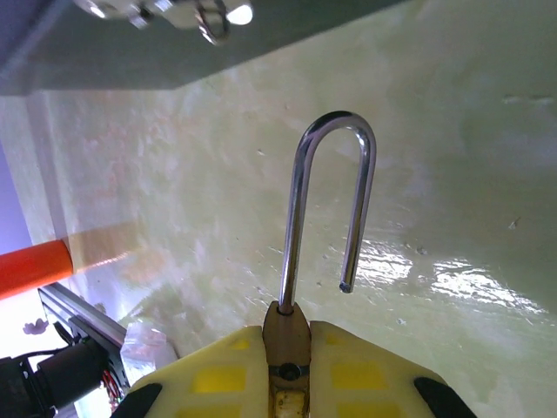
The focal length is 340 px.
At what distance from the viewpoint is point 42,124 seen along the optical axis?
37.3 centimetres

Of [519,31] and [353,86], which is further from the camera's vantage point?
[353,86]

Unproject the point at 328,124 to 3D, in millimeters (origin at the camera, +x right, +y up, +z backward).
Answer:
(12, 21, -83)

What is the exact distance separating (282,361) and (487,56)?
3.80 inches

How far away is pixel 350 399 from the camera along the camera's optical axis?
5.7 cm

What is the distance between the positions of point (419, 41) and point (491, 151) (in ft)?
0.128

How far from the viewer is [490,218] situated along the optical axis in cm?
10.1

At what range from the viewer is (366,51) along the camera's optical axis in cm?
11.3

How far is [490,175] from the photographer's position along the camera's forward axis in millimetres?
98

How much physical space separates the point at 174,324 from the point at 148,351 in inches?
1.43

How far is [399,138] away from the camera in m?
0.114

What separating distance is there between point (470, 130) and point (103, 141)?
0.882ft

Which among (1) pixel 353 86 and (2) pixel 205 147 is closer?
(1) pixel 353 86

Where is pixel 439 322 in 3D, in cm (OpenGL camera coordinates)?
(5.7, -4.0, -12.0)

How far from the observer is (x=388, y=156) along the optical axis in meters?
0.118

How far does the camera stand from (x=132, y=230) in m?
0.279

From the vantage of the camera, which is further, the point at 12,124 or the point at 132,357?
the point at 12,124
